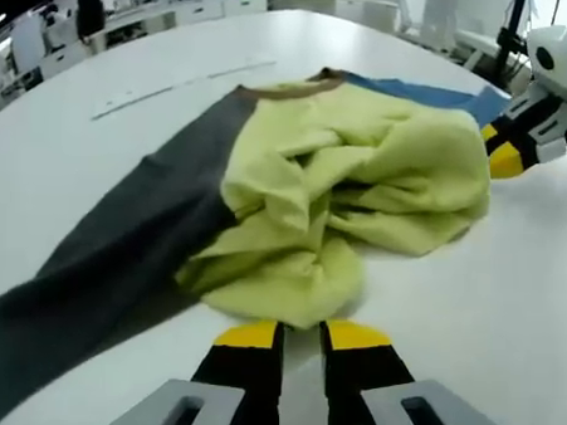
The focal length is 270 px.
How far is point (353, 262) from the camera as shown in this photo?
0.137 m

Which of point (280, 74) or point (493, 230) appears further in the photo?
point (280, 74)

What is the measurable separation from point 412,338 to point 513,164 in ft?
0.613

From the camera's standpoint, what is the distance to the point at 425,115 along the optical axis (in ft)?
0.478

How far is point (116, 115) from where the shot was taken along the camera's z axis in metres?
0.275

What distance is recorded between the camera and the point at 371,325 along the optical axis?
0.126m

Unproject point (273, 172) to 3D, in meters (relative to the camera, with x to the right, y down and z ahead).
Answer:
(-0.005, -0.018, 0.123)

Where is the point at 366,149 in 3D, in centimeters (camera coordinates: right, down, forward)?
(4.8, -3.7, 14.7)

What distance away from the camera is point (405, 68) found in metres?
0.379

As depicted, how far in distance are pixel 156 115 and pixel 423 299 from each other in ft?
1.009

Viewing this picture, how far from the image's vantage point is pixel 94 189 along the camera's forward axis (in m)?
0.190

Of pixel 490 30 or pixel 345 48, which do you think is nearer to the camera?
pixel 345 48

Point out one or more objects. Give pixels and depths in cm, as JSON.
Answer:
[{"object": "bunched yellow-green garment", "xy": [353, 176], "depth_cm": 14.7}, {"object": "brown collar", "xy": [289, 88], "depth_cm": 27.8}, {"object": "round white table", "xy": [490, 288], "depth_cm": 13.2}]

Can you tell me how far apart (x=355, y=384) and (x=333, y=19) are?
0.913 meters

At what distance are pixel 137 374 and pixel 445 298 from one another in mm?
179

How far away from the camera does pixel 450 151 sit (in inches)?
5.68

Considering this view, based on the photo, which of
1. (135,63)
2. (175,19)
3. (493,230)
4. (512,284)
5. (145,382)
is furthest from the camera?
(175,19)

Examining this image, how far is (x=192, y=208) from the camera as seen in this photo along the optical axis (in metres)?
0.133
